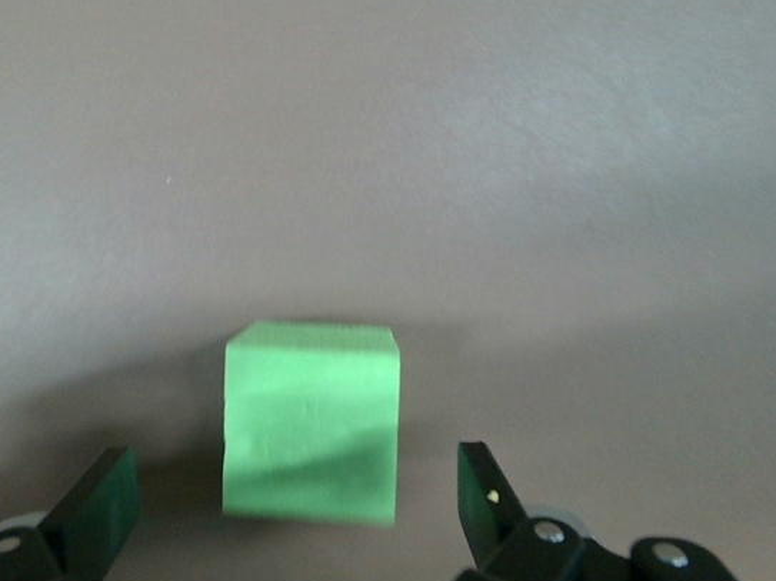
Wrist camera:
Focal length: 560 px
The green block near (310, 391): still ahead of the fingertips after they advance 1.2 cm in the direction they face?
yes
